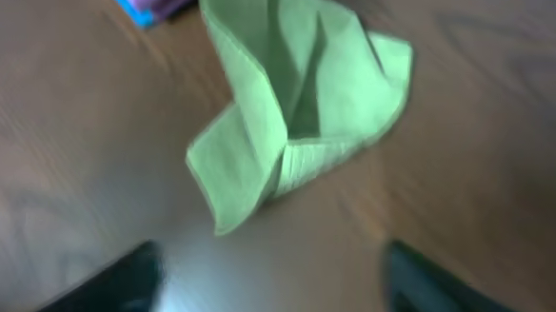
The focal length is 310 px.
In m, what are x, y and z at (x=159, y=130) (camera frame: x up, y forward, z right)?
(0.028, 0.339, -0.132)

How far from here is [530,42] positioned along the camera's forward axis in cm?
33.8

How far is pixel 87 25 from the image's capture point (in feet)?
1.281

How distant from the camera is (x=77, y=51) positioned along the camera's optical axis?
37.9cm

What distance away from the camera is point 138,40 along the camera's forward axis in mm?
377

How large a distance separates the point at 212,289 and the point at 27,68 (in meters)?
0.363

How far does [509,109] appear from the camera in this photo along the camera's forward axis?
31.8 centimetres

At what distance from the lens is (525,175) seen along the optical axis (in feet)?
0.978

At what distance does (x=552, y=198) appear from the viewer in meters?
0.291

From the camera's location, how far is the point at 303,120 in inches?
12.34

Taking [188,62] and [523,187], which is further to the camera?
[188,62]

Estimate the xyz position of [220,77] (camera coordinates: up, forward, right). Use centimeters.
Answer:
(9.1, 35.3, -6.7)

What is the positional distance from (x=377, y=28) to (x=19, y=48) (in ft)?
1.498

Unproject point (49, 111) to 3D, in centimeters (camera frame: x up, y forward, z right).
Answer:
(5.3, 35.6, -27.3)

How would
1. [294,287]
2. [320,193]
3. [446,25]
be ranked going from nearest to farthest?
[294,287], [320,193], [446,25]

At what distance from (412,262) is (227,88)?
11.95 inches

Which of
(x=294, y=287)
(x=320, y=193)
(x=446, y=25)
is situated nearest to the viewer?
(x=294, y=287)

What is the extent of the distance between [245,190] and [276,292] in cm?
9.9

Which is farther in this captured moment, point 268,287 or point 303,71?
point 303,71

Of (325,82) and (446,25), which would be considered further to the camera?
(446,25)

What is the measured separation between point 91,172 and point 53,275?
0.107 meters

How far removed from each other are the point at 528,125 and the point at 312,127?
21.4cm

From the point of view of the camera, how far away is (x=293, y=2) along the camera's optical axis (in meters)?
0.322
